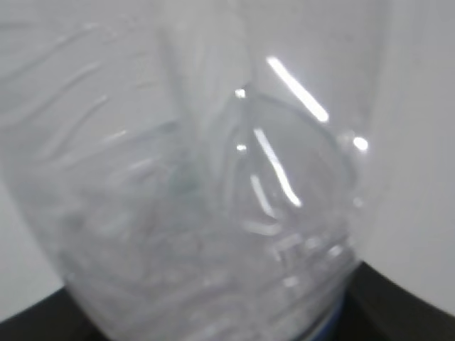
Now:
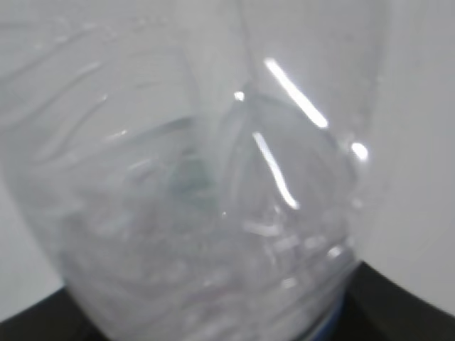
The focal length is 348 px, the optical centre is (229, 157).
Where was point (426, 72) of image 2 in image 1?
[429, 67]
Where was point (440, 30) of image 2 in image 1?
[441, 24]
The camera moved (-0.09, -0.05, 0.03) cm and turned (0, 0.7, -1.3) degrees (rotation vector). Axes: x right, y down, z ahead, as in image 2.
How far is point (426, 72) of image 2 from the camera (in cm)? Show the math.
Match in image 1: (429, 67)
Lens distortion: small
Without the rotation = (429, 67) rotated by (0, -0.7, 1.3) degrees = (425, 72)
Shift in x = 425 - 426 = -1 px, too small to triangulate
Estimated depth: about 29.7 cm
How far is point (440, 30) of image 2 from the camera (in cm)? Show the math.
Match in image 1: (441, 24)
Lens distortion: small
Without the rotation = (441, 24) rotated by (0, -0.7, 1.3) degrees = (438, 30)
Shift in x = 438 - 440 = -2 px, too small to triangulate
Estimated depth: about 30.4 cm
